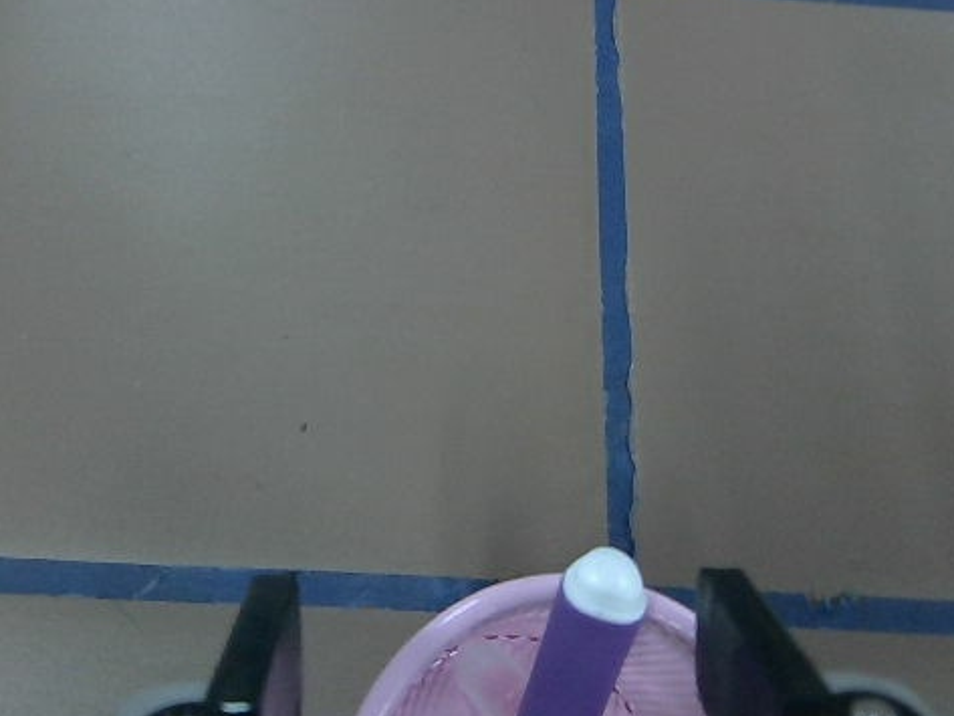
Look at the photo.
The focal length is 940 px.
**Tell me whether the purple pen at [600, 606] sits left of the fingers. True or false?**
False

